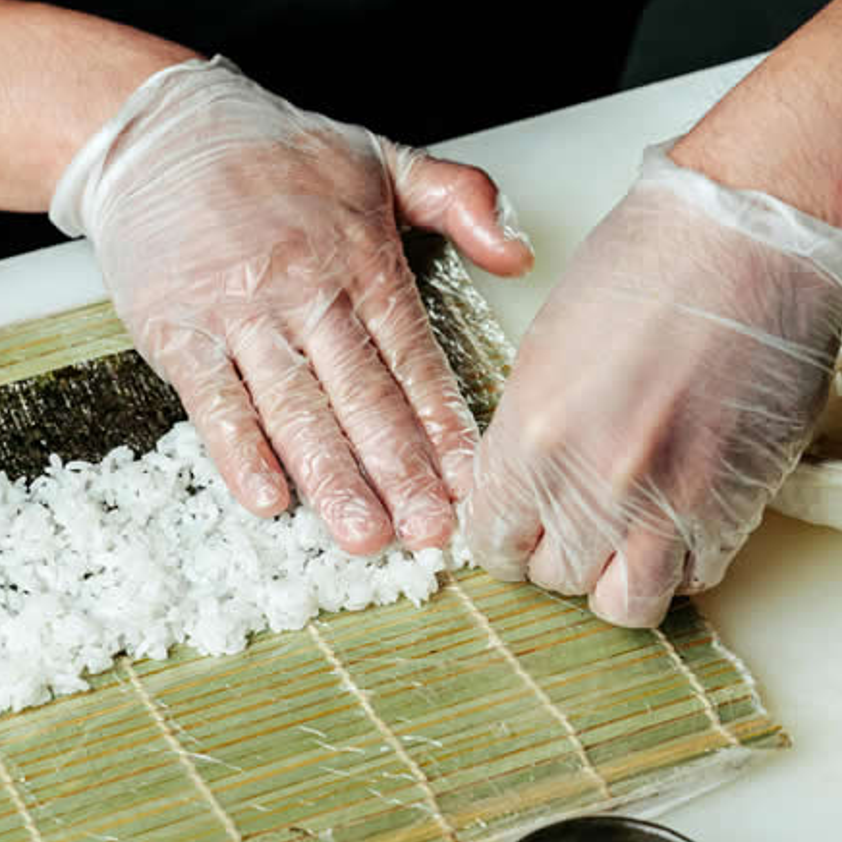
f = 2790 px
distance between the clear plastic glove @ (290, 296) and the plastic wrap over bamboo mat @ (178, 734) (cm)	16.1
true width of the clear plastic glove @ (290, 296) (cm)	12.2
